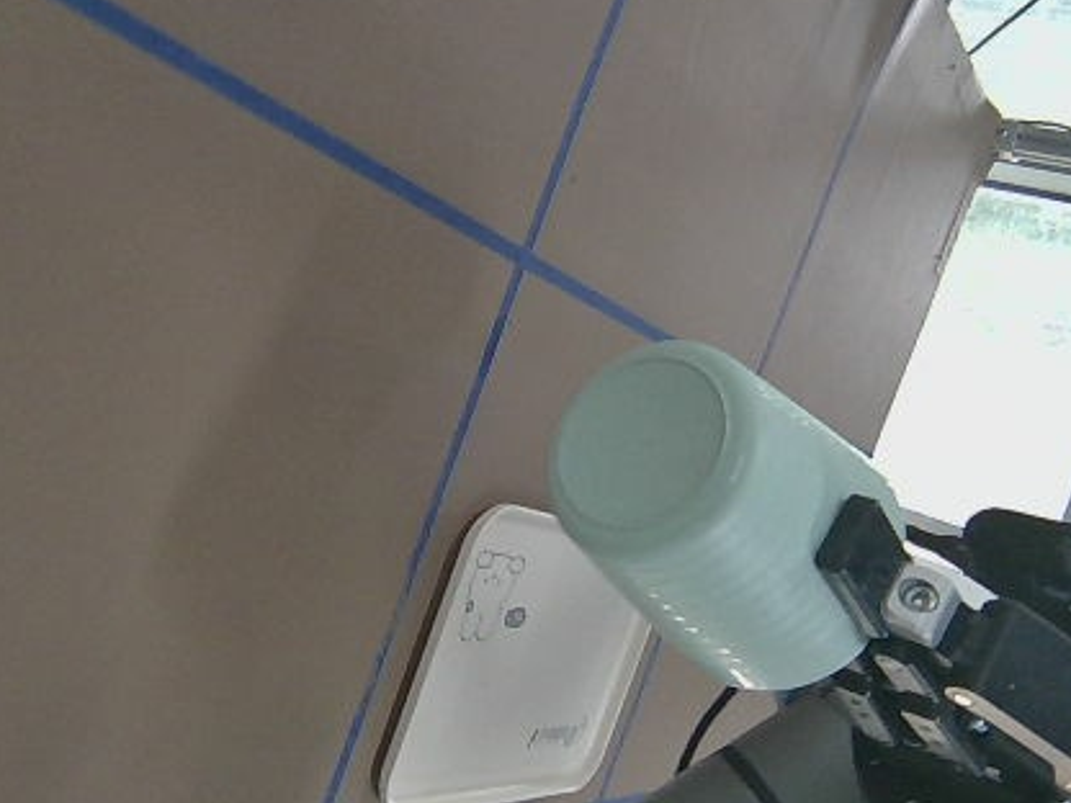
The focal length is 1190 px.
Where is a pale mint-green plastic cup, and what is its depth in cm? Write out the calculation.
Location: (698, 482)
Edge pixels: (571, 404), (838, 601)
Size in pixels = sqrt((838 - 571)**2 + (601 - 404)**2) = 332 px
Real size ~ 10.7 cm
Distance from the camera = focal length * real size / size in pixels = 1190 * 10.7 / 332 = 38.4 cm
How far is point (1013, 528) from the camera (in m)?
0.442
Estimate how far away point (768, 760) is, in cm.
55.0
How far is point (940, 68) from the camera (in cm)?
114.1
